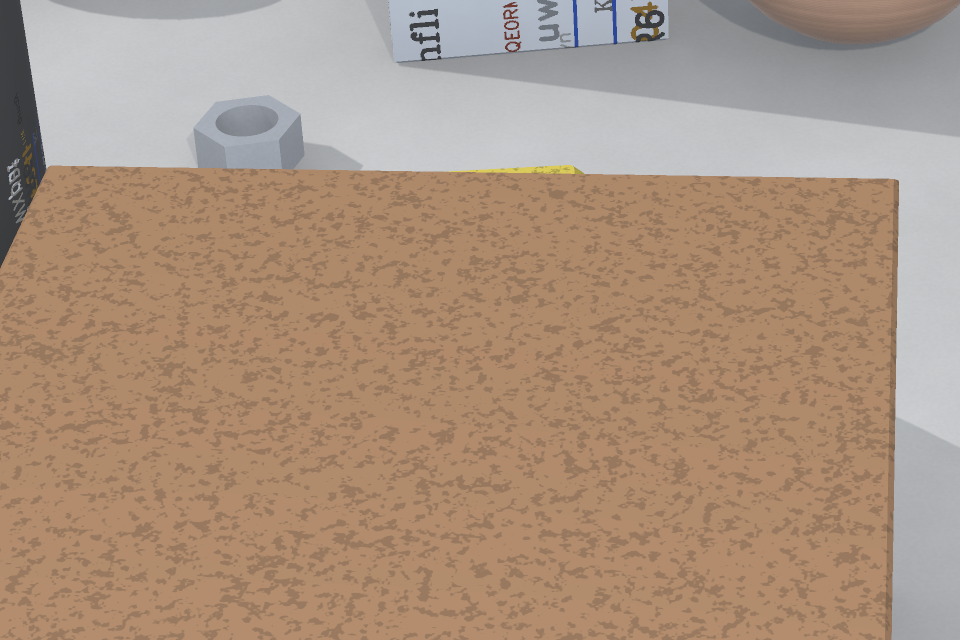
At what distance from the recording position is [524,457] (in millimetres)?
401

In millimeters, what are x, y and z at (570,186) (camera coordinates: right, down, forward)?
(14, -20, 458)

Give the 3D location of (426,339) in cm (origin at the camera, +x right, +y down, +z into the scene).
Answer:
(-0.8, 0.3, 42.6)

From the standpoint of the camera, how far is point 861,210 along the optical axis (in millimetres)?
448

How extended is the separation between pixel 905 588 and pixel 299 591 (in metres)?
0.151

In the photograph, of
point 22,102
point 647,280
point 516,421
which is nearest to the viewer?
point 516,421

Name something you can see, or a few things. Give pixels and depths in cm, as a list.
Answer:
- nut [249,135]: 63.1 cm

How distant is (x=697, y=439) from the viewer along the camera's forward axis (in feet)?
1.319

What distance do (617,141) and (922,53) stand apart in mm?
74

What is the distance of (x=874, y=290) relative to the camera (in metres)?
0.430

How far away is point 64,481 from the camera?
40.2 cm

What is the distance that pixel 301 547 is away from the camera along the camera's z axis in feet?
1.271

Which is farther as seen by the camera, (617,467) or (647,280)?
(647,280)

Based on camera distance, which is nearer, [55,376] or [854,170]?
[55,376]

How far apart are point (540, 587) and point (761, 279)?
7.6cm

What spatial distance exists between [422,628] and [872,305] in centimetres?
9.2

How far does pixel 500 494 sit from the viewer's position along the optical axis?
39.4cm

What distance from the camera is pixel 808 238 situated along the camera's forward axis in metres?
0.442
